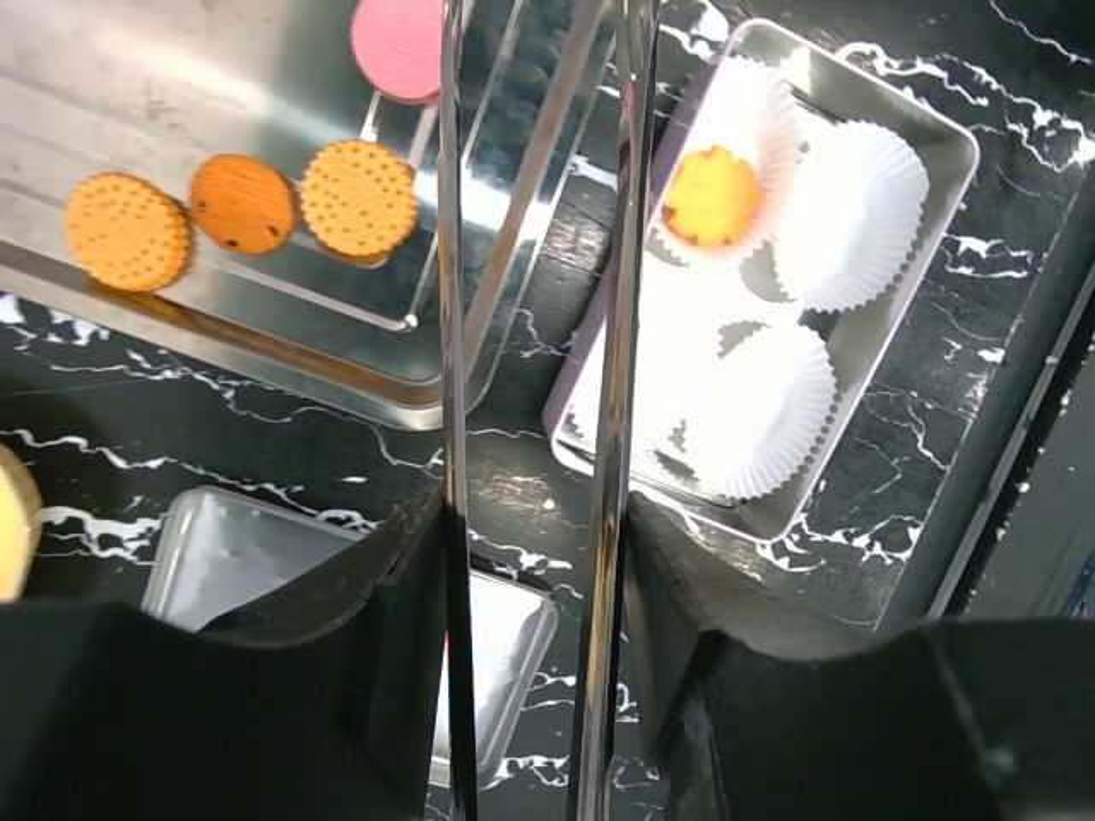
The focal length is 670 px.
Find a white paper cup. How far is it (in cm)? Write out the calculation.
Location: (864, 189)
Edge pixels: (818, 309), (884, 128)
Apparent size = √((884 - 818)² + (309 - 128)²) = 193 px
Real size ≈ 8.1 cm
Depth = focal length × real size / apparent size = 670 × 8.1 / 193 = 28.1 cm
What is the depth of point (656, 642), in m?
0.108
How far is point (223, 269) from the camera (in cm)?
29.8
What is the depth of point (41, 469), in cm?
31.0
